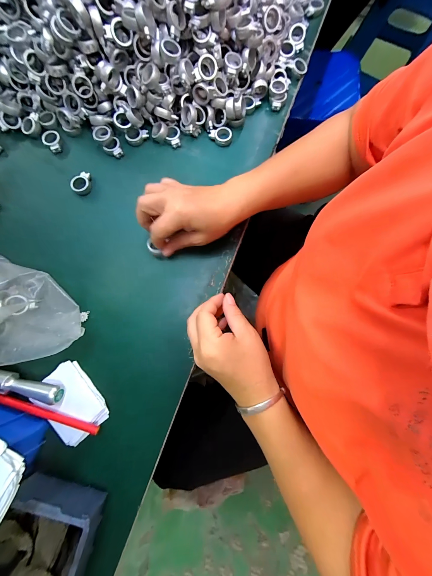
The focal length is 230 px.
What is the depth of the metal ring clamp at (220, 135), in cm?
35.0
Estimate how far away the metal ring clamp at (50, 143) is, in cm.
34.8
